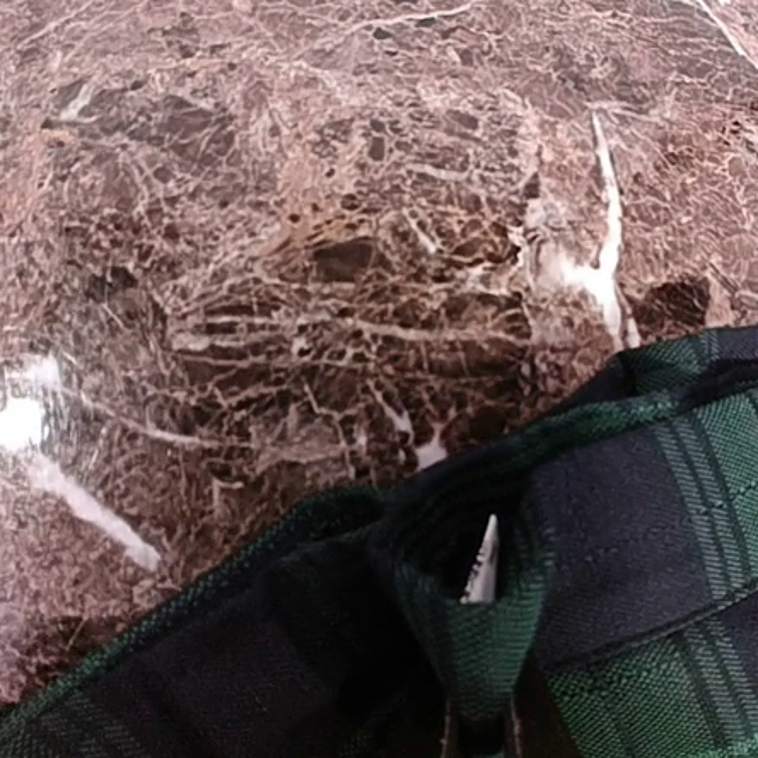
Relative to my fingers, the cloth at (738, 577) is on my right.
